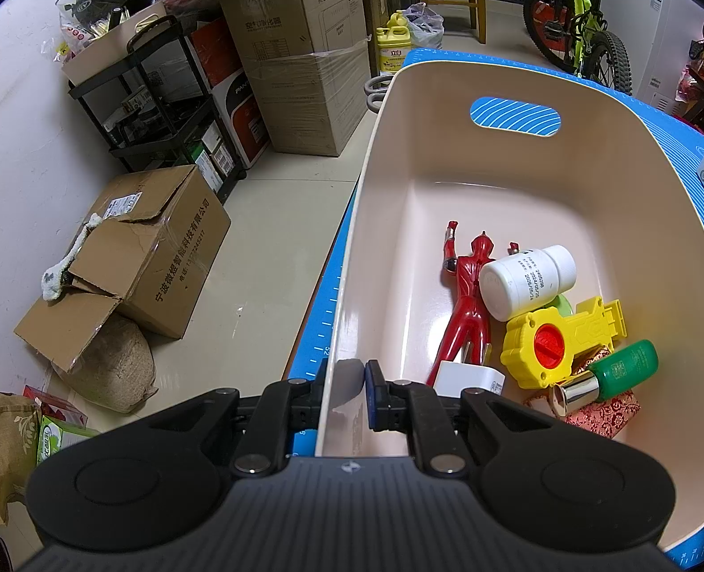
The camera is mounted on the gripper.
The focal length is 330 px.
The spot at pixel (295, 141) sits 1.001 metres from the camera.
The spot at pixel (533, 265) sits 0.177 metres from the camera.
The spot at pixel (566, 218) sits 0.256 metres from the camera.
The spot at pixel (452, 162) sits 0.272 metres from the camera.
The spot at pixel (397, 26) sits 1.063 metres from the camera.
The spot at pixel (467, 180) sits 0.282 metres from the camera.
